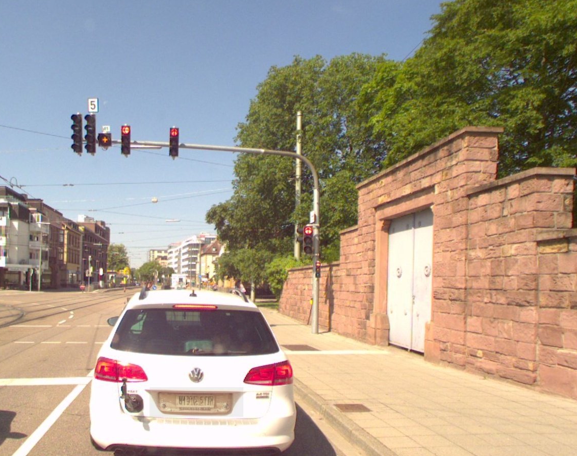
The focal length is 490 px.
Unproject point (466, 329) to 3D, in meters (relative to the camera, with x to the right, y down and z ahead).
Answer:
(2.71, 1.64, 8.65)

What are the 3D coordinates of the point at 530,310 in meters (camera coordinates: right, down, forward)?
(3.04, 1.11, 7.29)

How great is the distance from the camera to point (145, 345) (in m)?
3.55

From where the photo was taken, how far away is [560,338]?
6.84m

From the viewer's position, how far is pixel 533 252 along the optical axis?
7.33 metres

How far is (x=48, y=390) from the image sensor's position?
5.95 metres

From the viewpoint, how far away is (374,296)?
12355 mm

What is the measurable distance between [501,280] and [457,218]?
144 cm

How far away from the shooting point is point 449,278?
29.9 ft

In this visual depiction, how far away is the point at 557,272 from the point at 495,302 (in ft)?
3.96

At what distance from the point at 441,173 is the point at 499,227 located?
6.38 feet

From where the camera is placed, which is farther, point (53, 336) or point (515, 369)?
point (53, 336)

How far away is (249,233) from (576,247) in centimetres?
2379

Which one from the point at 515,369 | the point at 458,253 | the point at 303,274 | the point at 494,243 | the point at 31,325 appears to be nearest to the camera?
the point at 515,369

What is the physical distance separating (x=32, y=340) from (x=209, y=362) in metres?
9.70

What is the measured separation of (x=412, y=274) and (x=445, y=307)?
1.94 metres

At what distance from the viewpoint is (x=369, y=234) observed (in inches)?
503

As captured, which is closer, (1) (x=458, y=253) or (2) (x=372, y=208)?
(1) (x=458, y=253)

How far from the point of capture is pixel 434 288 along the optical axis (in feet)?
31.4

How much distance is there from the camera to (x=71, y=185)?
1974 centimetres

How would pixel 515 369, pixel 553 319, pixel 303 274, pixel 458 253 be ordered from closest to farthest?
pixel 553 319 < pixel 515 369 < pixel 458 253 < pixel 303 274

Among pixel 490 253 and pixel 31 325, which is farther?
pixel 31 325

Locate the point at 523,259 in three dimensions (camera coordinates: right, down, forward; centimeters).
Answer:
(299, 45, 746)
